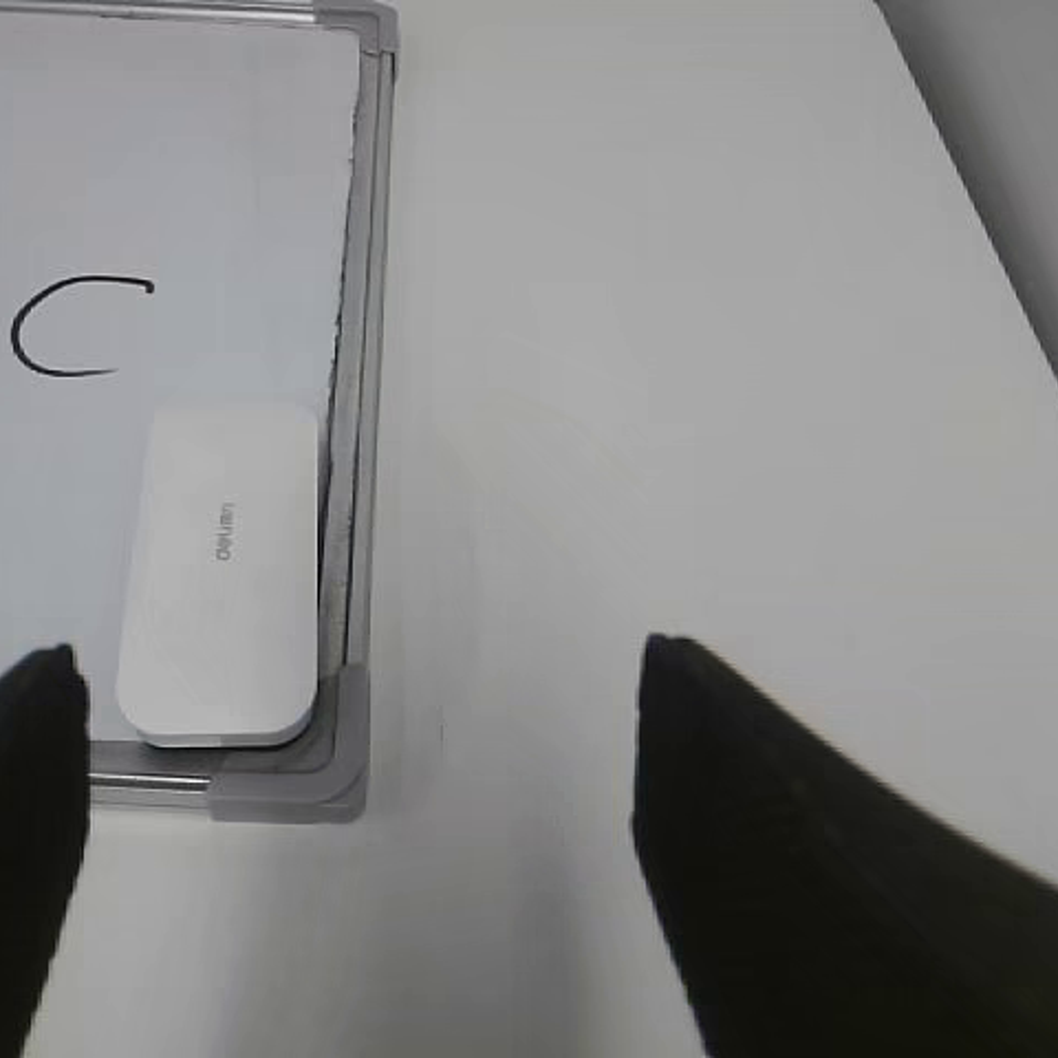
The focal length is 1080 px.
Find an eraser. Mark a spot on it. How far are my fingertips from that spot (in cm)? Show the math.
Where the fingertips would meet: at (360, 715), depth ~ 12.1 cm
Eraser: at (221, 574), depth ~ 39.4 cm
Ahead = object depth - fingertip depth = 39.4 - 12.1 = 27.3 cm
Right of the fingertips ~ -5.3 cm
Down from the fingertips ~ 0.6 cm
Distance = sqrt(ahead**2 + right**2 + down**2) = sqrt(27.3**2 + (-5.3)**2 + 0.6**2) = 27.8 cm
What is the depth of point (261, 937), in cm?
33.3
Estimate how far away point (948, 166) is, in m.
0.562
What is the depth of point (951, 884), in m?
0.075
